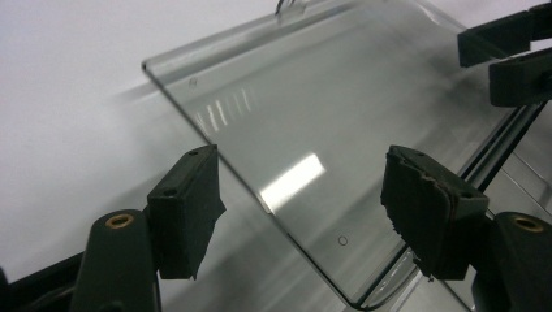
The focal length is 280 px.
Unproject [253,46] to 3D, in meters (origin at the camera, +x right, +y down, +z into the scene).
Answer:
(-0.014, -0.070, 0.178)

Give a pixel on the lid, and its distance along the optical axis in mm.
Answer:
(313, 109), 168 mm

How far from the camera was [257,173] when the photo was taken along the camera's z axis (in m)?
0.14

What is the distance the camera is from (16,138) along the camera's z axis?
11.9 centimetres

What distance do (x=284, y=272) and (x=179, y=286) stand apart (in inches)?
1.71

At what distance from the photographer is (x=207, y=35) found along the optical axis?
0.17 m

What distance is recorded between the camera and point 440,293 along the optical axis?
136 mm

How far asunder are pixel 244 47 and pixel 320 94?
0.06 m

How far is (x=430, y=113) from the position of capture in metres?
0.19

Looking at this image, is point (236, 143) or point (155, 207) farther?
point (236, 143)

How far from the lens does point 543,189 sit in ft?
0.61

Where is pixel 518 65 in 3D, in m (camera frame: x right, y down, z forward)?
(0.120, -0.045, 0.139)

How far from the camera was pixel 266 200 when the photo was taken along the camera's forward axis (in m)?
0.14

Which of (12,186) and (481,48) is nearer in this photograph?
(12,186)

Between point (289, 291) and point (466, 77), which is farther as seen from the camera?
point (466, 77)

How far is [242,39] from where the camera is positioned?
0.18 m

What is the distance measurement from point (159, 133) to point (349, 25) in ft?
0.54

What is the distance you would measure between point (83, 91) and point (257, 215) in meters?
0.10
